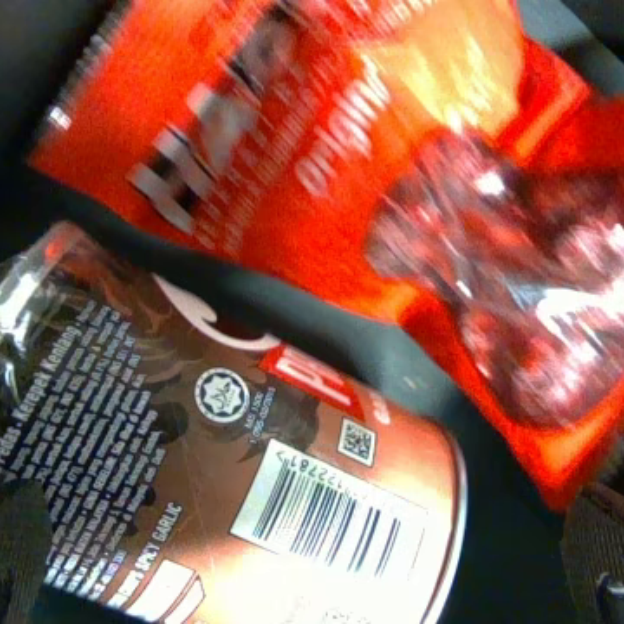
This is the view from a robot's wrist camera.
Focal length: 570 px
Query: How close are the fingertips to the red snack bag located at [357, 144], distance-wise (mm)? Leave out the unit.
Result: 68
Query: What is the separation between the fingertips and the can (mm)? Leave out the unit.
Result: 13
